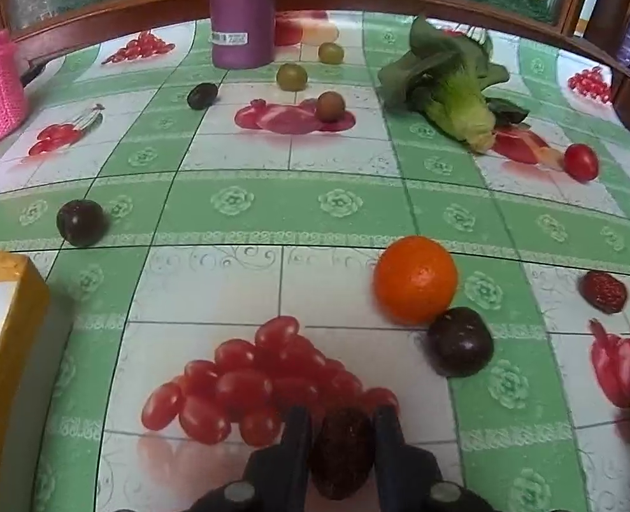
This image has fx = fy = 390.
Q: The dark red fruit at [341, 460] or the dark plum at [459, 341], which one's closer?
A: dark red fruit
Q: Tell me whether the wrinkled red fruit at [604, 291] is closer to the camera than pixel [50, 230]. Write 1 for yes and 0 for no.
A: 1
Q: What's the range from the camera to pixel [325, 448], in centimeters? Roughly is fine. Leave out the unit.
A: 10
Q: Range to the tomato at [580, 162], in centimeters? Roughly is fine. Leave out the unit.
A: 25
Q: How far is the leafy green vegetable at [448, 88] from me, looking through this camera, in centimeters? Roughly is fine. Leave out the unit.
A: 26
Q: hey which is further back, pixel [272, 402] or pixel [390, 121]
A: pixel [390, 121]
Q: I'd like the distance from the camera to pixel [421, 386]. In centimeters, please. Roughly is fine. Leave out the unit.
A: 14
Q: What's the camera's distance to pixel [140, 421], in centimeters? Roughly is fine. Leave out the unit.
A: 13
